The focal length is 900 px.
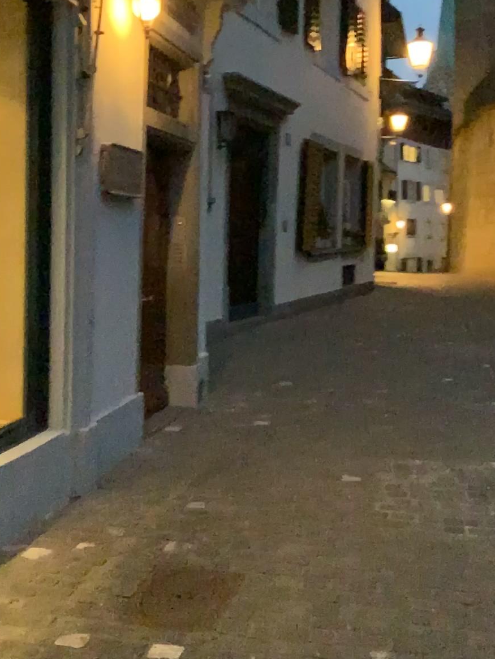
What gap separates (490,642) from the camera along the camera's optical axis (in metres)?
3.09

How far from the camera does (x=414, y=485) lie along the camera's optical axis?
189 inches

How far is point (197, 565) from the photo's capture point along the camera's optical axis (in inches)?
145

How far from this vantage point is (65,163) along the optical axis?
14.1ft

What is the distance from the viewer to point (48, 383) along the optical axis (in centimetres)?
440

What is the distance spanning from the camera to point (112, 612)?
3.26m

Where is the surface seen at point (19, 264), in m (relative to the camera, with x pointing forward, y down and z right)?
(4.35, -0.31, -1.09)

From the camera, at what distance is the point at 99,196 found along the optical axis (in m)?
4.94

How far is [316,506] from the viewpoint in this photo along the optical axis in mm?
4441

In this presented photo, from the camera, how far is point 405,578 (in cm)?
360
